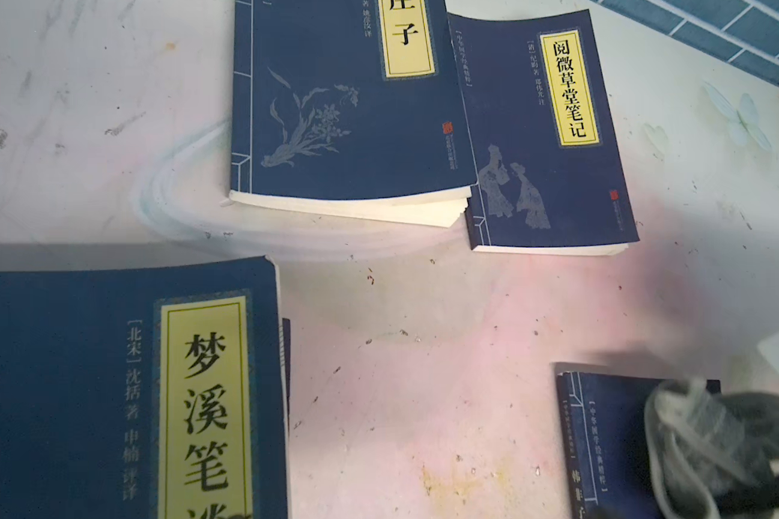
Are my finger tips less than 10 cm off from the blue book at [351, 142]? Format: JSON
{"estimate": false}
